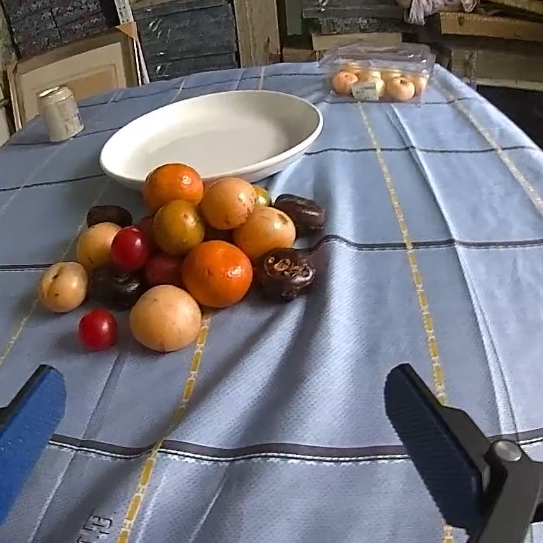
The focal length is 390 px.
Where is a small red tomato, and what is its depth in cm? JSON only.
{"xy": [97, 328], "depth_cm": 24.8}
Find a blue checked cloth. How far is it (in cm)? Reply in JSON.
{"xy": [228, 502], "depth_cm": 16.2}
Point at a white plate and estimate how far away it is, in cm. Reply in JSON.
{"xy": [249, 133], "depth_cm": 46.3}
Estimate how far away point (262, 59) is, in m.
1.39
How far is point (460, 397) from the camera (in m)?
0.18
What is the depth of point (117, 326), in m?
0.26
